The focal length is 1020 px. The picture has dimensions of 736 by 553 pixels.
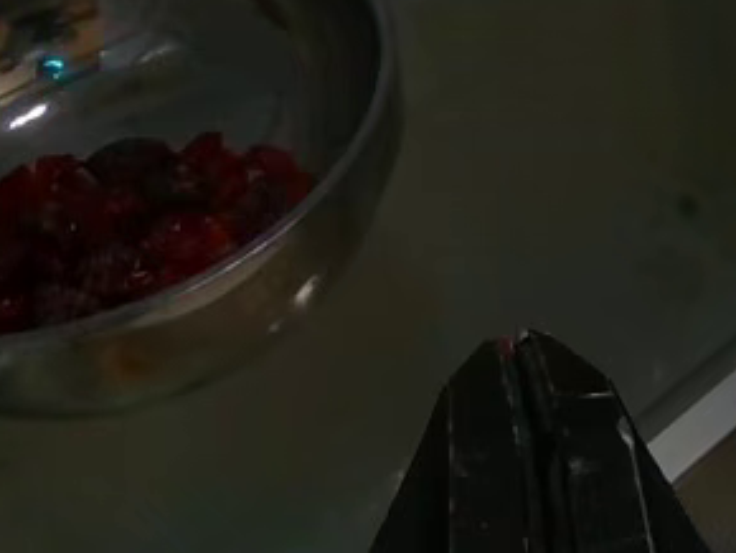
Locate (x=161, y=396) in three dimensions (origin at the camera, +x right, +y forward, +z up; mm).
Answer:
(-49, 251, -29)

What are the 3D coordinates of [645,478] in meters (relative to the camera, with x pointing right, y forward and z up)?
(0.022, 0.080, -0.016)

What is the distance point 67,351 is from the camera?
223 millimetres

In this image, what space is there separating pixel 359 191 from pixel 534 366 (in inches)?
6.45

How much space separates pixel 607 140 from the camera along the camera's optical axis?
1.121ft

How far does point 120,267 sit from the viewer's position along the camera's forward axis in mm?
288

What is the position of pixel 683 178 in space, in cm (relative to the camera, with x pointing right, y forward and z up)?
(10.4, 32.6, 3.2)

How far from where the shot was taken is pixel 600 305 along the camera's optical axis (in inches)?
11.91

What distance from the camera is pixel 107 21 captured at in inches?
12.57

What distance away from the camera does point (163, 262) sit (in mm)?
287

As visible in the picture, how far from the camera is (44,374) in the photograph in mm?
227

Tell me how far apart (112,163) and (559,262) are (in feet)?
0.46

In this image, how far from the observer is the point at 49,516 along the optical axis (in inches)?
11.50

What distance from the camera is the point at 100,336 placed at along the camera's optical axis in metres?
0.22

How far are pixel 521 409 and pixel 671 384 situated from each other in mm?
208

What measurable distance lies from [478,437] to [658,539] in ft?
0.06
